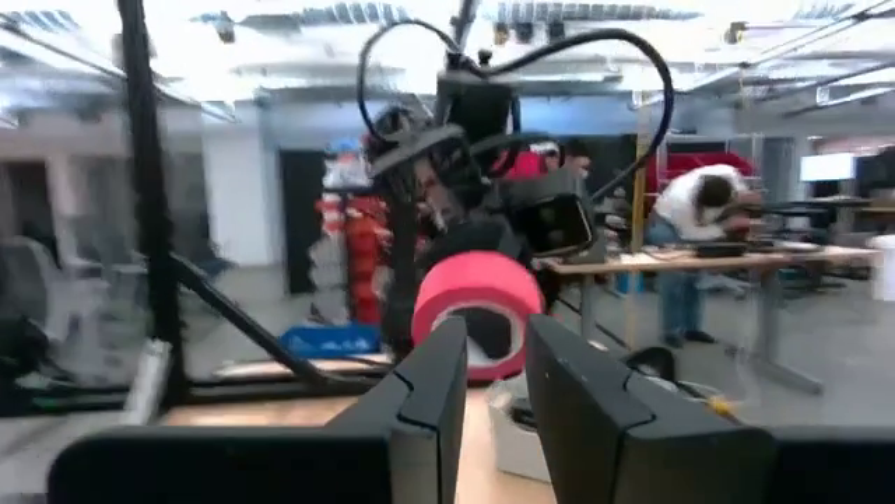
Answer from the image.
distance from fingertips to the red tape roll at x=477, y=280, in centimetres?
11.9 centimetres away.

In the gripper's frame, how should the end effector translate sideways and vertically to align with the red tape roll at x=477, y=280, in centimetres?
Shift 0.3 centimetres right and 3.6 centimetres down.

